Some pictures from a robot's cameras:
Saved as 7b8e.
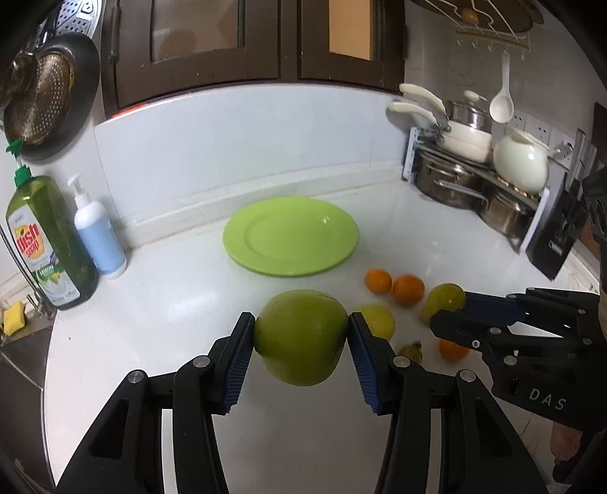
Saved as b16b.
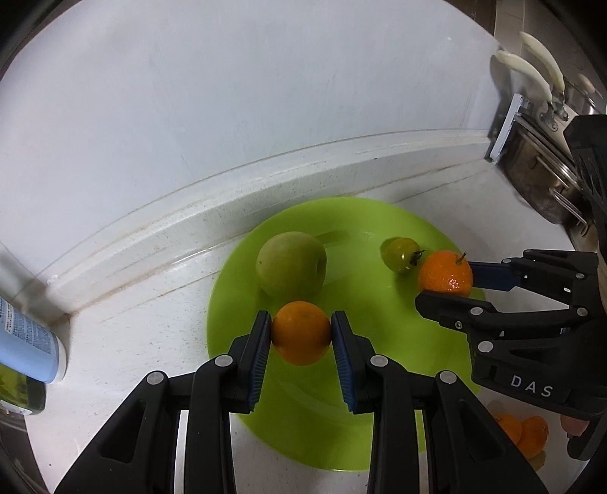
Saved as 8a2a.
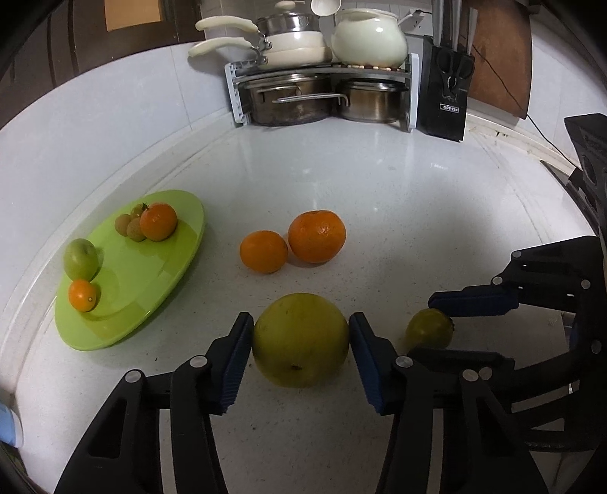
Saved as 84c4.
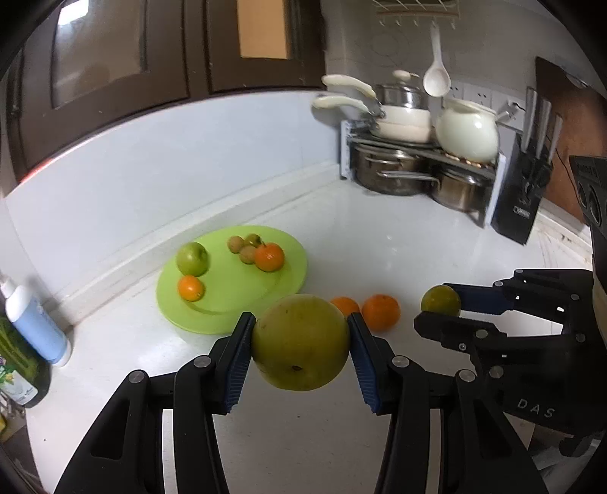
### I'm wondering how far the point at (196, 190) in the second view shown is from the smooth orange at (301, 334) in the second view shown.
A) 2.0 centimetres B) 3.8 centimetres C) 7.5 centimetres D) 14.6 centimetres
D

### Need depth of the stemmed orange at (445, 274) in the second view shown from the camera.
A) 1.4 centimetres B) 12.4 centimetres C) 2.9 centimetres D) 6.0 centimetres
B

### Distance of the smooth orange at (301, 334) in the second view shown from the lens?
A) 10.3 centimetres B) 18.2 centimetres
A

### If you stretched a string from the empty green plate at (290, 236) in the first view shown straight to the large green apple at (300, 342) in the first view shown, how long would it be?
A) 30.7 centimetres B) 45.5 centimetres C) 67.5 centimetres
A

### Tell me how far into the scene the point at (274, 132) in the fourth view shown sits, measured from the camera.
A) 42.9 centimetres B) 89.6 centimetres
A

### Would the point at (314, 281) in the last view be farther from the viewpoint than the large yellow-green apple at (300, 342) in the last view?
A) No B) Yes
B

